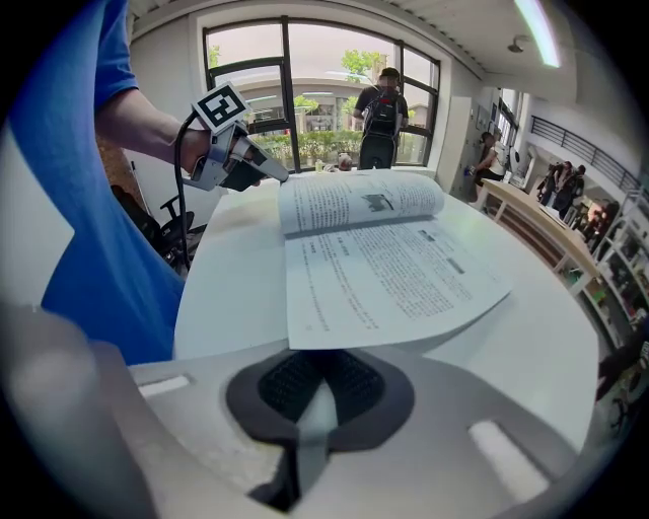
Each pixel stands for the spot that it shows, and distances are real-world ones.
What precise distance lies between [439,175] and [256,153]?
3.46m

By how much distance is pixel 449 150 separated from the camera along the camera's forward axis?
1927mm

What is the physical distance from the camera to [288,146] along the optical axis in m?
1.80

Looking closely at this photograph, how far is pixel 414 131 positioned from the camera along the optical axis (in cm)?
201.0

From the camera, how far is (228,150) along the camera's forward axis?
172mm

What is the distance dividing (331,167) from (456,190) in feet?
8.12

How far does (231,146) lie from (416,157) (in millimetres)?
3557

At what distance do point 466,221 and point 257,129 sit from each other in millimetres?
2303

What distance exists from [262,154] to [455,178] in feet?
11.02

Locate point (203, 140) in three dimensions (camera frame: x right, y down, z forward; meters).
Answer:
(-0.174, -0.169, 0.146)

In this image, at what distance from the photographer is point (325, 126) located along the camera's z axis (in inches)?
69.42

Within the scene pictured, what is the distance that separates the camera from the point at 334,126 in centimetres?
179.6

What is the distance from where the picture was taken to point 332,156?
2.09 meters

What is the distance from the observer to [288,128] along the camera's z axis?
156.6 cm

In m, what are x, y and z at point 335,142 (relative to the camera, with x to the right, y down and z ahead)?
(0.129, -1.777, 1.962)

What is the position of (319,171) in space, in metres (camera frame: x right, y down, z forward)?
(-0.091, -1.208, 1.909)

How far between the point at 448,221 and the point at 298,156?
219.8 cm

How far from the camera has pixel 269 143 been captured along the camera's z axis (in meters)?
1.71
